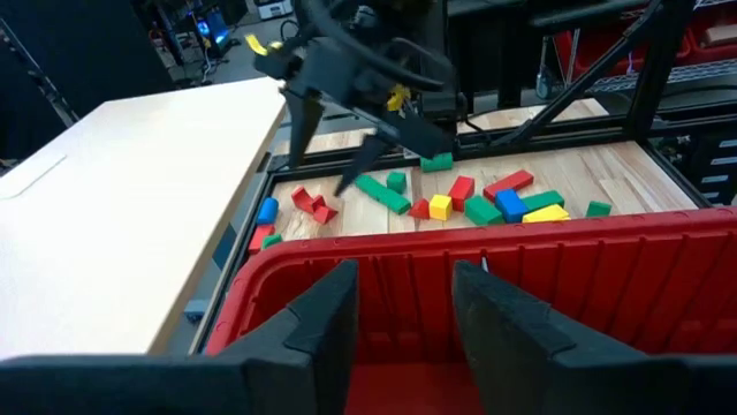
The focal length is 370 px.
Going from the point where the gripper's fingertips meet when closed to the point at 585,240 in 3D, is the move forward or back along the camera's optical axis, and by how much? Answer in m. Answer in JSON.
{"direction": "forward", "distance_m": 0.199}

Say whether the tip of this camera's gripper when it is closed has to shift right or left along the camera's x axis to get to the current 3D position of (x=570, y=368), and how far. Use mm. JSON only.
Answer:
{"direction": "right", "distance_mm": 19}

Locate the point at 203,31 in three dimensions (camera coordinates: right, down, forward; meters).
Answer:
(-1.934, -2.056, 4.244)

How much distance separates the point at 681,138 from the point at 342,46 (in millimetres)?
737

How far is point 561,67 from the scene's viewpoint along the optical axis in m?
2.11

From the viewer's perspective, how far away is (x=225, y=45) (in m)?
4.58

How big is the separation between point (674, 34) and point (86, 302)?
1.00m

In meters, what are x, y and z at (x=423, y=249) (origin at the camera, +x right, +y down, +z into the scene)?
(0.045, 0.034, 0.330)

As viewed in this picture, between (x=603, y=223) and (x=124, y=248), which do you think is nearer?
(x=603, y=223)

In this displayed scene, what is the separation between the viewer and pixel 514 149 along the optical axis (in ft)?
2.37

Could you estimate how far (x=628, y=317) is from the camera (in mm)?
356

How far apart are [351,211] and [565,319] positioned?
2.036 feet

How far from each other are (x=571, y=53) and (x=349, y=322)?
2305 mm

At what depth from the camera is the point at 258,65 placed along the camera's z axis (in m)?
0.34

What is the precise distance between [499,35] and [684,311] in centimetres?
105.7

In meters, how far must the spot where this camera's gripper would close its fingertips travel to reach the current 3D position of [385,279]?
0.25

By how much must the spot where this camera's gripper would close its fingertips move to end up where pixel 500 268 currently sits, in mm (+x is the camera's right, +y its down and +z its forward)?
(103, 31, 219)

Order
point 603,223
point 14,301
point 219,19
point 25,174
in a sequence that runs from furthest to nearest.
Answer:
1. point 219,19
2. point 25,174
3. point 14,301
4. point 603,223

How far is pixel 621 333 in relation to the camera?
0.37 meters

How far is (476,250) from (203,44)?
187.55 inches

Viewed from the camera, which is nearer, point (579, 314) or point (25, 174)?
point (579, 314)

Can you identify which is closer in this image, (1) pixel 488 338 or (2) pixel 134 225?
(1) pixel 488 338

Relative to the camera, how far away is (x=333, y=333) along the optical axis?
0.07 metres

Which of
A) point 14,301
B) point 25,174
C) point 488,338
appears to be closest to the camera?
point 488,338

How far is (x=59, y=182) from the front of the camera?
88.4cm

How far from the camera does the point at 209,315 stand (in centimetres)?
54.8

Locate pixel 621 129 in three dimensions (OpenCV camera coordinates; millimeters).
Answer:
(475, -155, 703)
